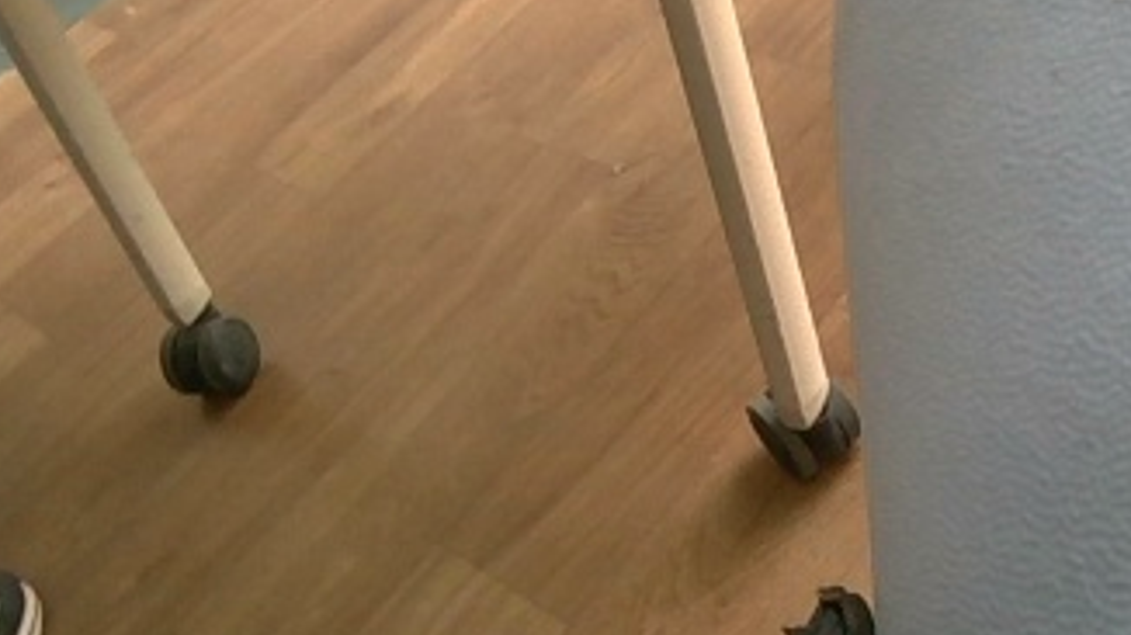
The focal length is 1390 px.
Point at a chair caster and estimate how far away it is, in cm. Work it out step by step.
Position in the image: (209, 359)
Edges: (161, 352), (258, 352)
Span in pixels = 258 - 161 = 97 px
True span ~ 5.9 cm
Distance = focal length * true span / span in pixels = 1390 * 5.9 / 97 = 84.5 cm
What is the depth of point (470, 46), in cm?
115.2
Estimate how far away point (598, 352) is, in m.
0.854
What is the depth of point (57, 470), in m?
0.929
